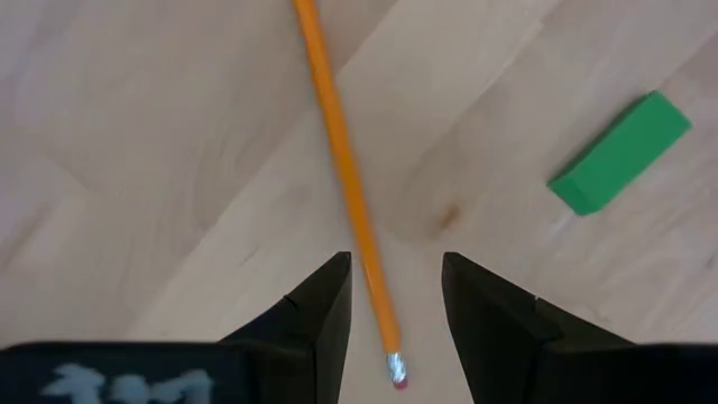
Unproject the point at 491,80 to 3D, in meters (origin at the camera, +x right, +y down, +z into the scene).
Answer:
(0.051, -0.049, 0.141)

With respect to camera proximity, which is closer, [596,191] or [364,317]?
[596,191]

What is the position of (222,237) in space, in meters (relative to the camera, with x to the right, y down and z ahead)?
(-0.062, 0.015, 0.163)

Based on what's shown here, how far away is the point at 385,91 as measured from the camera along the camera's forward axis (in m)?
0.144

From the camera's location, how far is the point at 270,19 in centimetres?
14.1

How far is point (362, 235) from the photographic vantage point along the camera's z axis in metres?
0.155

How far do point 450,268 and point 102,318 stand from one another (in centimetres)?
17.5

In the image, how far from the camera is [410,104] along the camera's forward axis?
0.145 meters

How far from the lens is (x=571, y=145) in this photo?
14.4 cm

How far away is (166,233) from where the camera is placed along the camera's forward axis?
16.4 centimetres

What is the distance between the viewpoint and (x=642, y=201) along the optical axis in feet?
0.483

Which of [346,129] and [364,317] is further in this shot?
[364,317]

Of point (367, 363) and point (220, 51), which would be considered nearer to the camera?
point (220, 51)

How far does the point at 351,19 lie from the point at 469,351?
12.2 cm

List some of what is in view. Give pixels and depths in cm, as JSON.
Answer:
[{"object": "pencil", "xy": [341, 178], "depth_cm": 15.0}, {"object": "green eraser", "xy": [619, 154], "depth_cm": 13.7}]

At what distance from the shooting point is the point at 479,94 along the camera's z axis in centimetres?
14.2

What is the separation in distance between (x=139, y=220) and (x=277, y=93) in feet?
0.283

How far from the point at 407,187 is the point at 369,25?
66 mm
